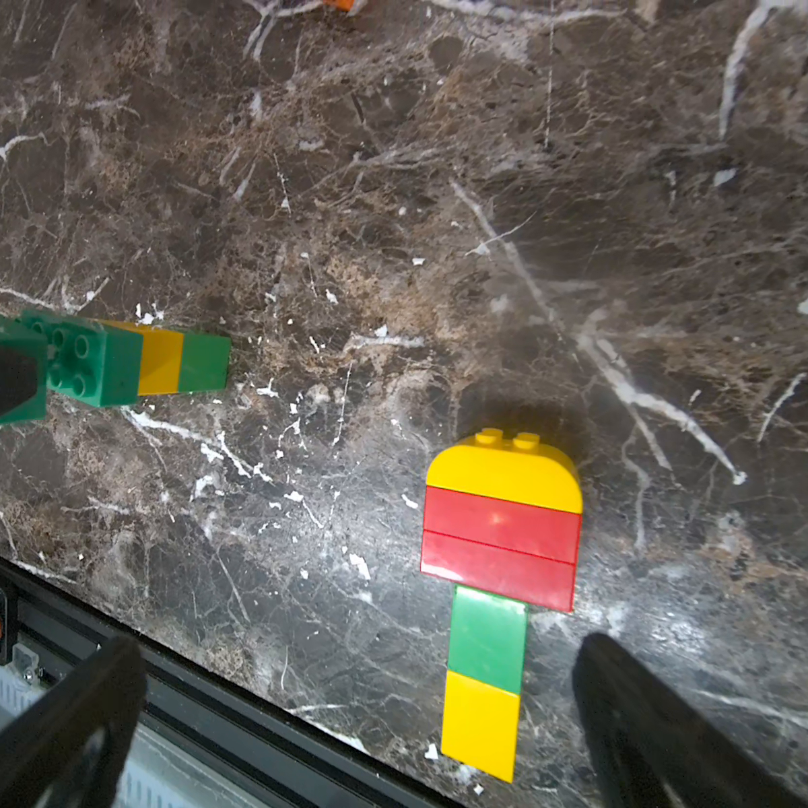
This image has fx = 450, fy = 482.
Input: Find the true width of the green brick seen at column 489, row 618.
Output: 3cm
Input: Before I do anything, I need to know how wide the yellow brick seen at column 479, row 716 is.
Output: 3cm
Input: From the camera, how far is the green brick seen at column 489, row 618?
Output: 20cm
